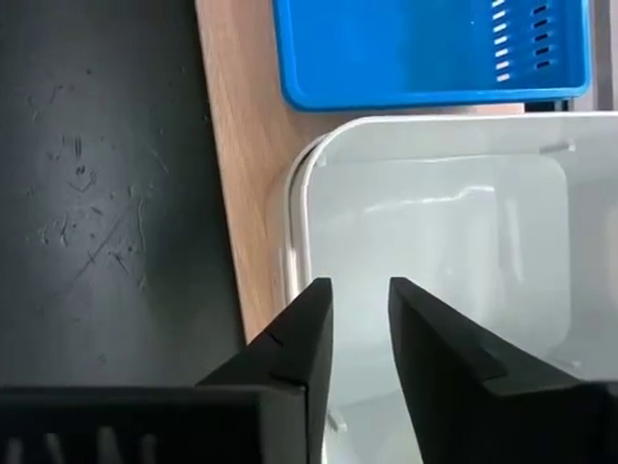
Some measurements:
Counting pixel columns from the left edge, does the blue basket seen at (429, 52) come after the middle column?

yes

Rotating the image by a half turn, which half holds the blue basket seen at (429, 52), left or right?

left

